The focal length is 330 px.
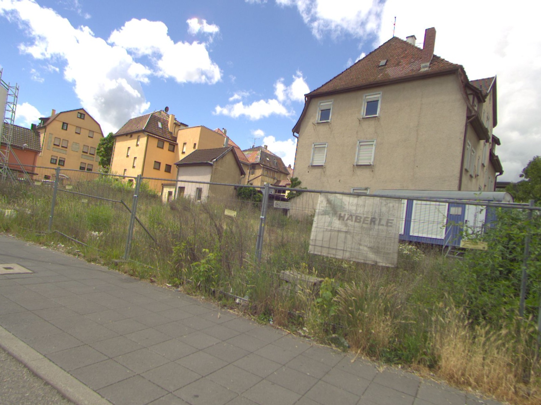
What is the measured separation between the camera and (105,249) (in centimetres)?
750

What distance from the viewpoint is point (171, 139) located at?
50812 millimetres

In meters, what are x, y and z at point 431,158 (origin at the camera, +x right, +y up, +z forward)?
(8.81, 2.31, 18.81)

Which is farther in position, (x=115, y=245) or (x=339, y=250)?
(x=115, y=245)

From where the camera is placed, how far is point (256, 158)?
67.3 meters

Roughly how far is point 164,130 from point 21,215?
142ft

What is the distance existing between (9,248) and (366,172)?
723 inches

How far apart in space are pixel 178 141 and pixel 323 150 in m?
32.8

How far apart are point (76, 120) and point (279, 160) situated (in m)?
39.5

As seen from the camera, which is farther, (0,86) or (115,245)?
(0,86)

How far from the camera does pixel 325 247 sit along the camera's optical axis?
4.72 m

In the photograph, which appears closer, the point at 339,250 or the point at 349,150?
the point at 339,250

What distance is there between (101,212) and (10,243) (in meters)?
2.69

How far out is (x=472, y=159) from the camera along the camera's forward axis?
19.7 meters

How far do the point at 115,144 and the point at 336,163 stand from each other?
144 feet

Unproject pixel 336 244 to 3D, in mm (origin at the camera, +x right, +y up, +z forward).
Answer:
(914, -560, 4652)

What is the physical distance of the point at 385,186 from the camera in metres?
20.1

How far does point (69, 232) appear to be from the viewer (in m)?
9.02

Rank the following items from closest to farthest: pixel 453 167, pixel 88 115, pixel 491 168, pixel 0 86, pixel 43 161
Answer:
1. pixel 453 167
2. pixel 0 86
3. pixel 491 168
4. pixel 43 161
5. pixel 88 115

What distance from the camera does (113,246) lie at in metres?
7.50

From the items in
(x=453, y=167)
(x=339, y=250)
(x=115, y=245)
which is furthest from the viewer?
(x=453, y=167)

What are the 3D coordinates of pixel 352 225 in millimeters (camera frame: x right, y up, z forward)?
(1115, -313, 4618)

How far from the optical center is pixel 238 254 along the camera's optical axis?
740cm
